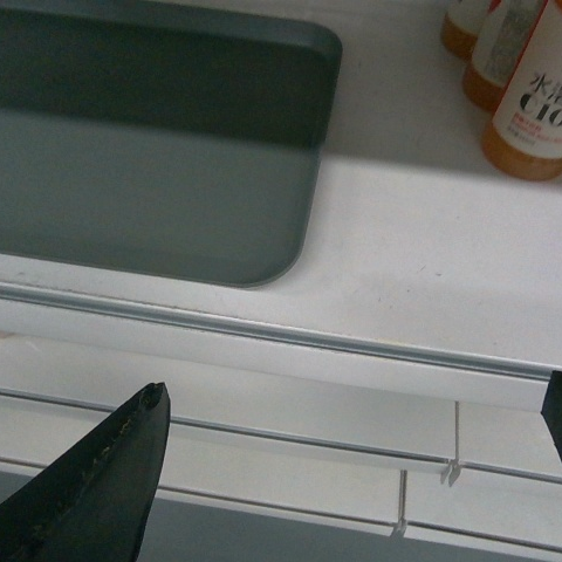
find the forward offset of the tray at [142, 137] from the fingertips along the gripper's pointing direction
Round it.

25 centimetres

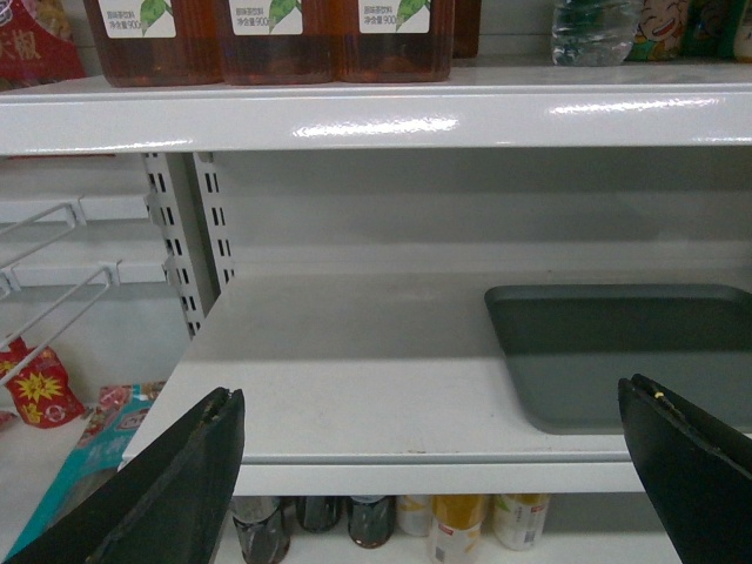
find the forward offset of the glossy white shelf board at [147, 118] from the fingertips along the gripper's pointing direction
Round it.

18 centimetres

